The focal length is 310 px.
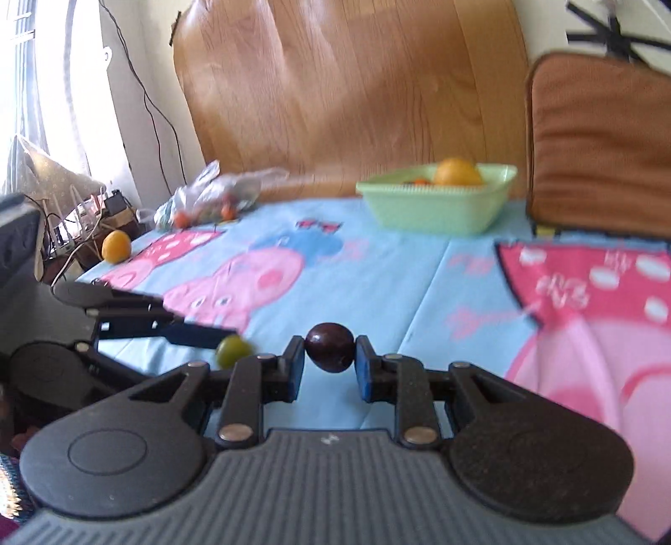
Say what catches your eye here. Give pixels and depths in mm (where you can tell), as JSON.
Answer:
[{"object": "clear plastic bag", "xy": [209, 196]}, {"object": "basket", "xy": [436, 206], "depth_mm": 283}, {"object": "green fruit", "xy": [232, 351]}, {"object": "loose orange", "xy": [116, 247], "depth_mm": 479}, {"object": "dark purple fruit", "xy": [329, 346], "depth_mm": 131}]

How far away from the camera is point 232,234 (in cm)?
45.6

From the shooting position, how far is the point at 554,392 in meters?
0.12

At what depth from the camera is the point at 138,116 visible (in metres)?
0.67

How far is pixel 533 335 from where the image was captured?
15.0 centimetres

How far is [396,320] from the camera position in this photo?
0.20 m

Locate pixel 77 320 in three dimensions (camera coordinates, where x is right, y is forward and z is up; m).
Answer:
(-0.145, 0.135, -0.029)

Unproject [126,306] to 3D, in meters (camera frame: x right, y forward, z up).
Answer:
(-0.135, 0.175, -0.024)

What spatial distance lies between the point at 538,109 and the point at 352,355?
426 millimetres

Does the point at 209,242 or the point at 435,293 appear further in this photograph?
the point at 209,242

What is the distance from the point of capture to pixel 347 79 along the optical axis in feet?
1.46

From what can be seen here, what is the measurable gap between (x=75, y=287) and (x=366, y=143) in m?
0.48

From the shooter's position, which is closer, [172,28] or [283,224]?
[283,224]

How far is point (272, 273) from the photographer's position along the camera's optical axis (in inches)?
12.00

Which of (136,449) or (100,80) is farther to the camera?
(100,80)

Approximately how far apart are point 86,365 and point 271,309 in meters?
0.15

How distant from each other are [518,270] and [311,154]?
0.46 meters

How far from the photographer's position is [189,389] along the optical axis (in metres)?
0.07
